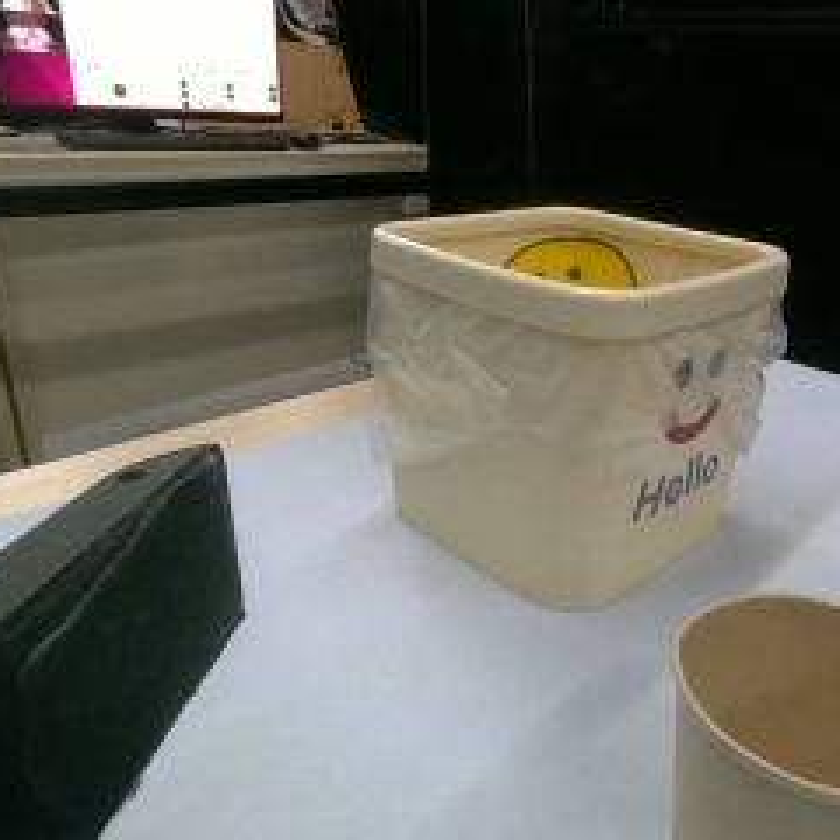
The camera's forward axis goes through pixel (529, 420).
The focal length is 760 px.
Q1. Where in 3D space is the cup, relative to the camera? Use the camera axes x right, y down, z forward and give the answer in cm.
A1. (8.9, 9.6, 22.2)

